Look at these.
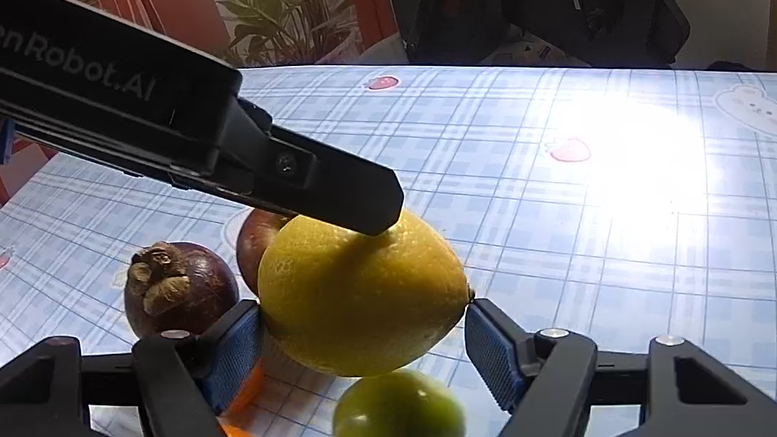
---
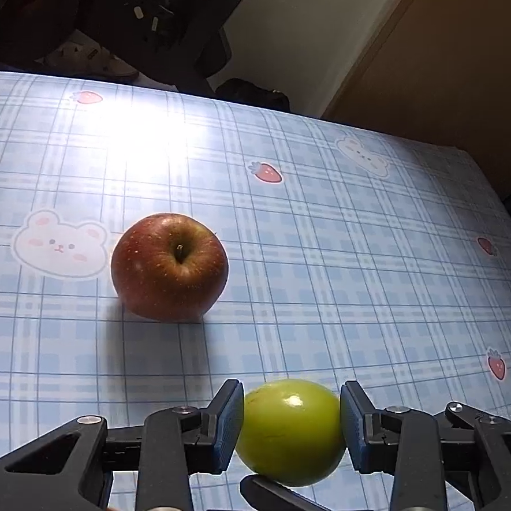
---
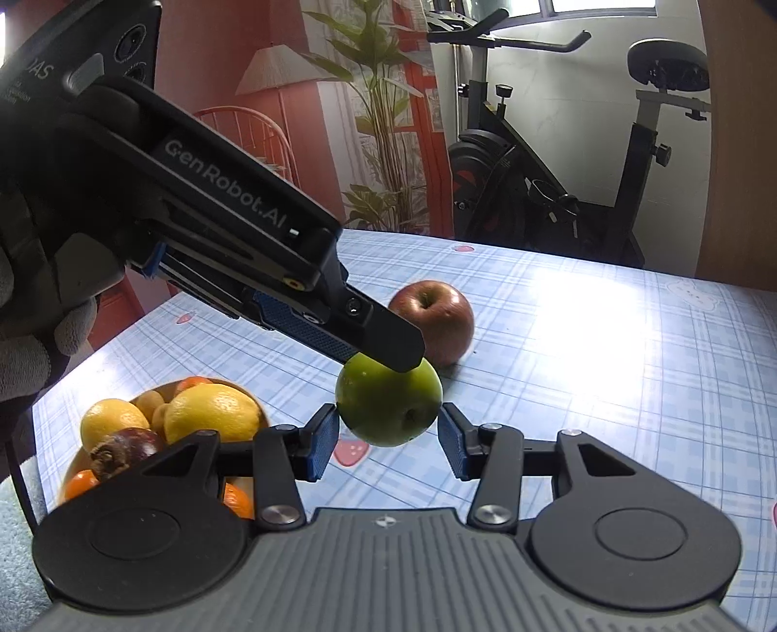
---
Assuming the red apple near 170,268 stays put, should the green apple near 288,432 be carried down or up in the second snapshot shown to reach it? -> up
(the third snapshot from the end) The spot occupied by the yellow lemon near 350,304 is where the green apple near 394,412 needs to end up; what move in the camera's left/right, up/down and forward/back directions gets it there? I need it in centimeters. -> 1.2 left, 3.6 up and 1.5 back
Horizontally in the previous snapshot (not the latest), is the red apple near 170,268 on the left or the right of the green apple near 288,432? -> left
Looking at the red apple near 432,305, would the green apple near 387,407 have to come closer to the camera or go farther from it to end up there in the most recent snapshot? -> farther
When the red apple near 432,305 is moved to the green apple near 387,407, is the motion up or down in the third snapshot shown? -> down
